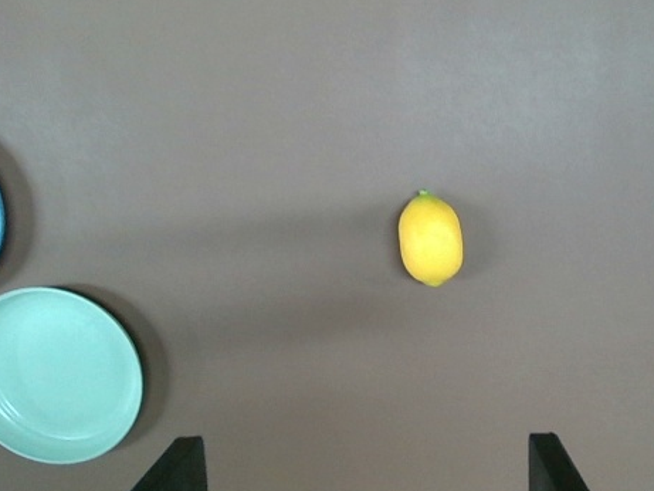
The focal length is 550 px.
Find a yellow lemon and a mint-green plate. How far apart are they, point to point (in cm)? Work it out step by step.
Yellow lemon: at (431, 243), depth ~ 50.2 cm
Mint-green plate: at (50, 378), depth ~ 59.1 cm
Gap in the image plane ~ 43.5 cm
Depth gap = 59.1 - 50.2 = 8.9 cm
Distance = sqrt(gap in the image plane**2 + depth gap**2) = sqrt(43.5**2 + 8.9**2) = 44.4 cm
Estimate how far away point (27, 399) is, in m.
0.595
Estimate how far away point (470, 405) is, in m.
0.593
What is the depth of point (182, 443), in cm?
14.1
